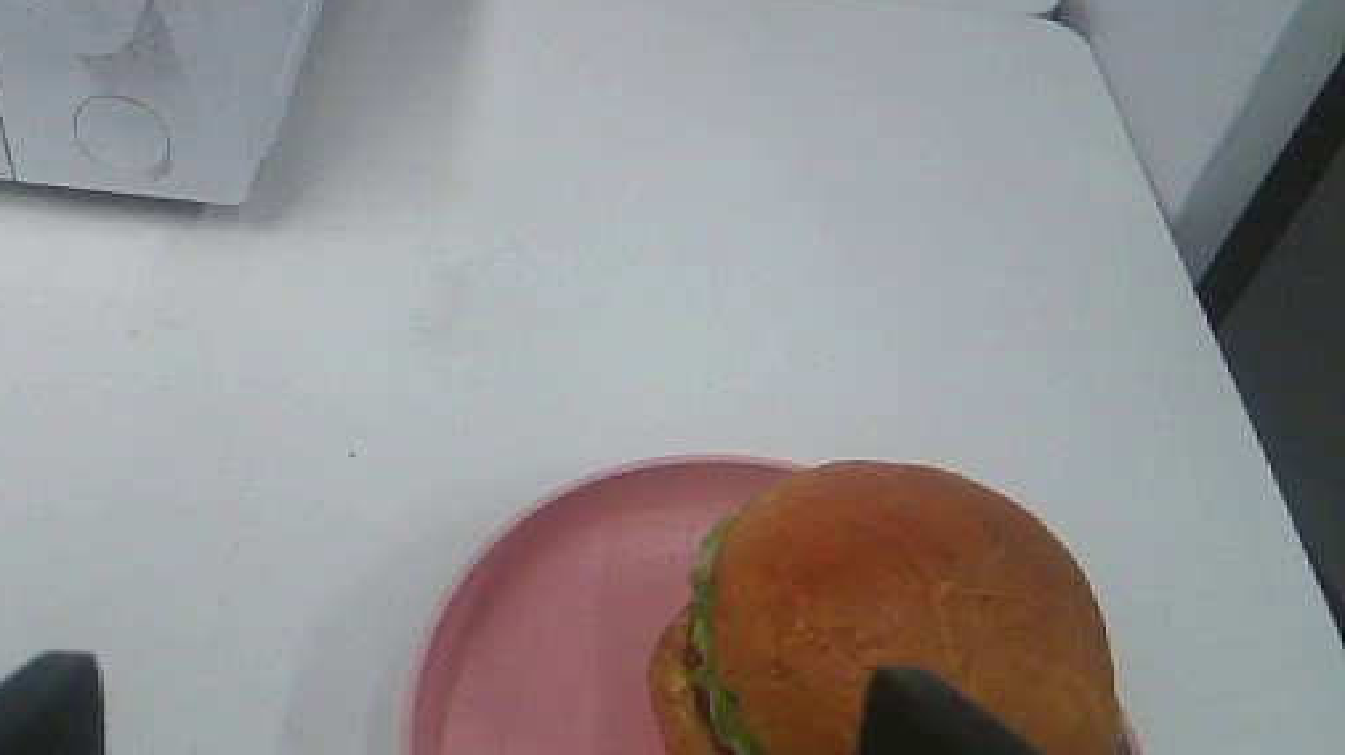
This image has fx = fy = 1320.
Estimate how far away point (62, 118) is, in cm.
50.3
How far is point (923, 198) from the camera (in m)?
0.581
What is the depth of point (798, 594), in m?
0.326
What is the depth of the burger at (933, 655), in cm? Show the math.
Actual size: about 11.6 cm
Edges: (665, 738), (1097, 605)
Size in pixels = sqrt((1097 - 665)^2 + (738 - 605)^2) = 452 px
Depth = focal length * actual size / size in pixels = 1320 * 11.6 / 452 = 33.9 cm
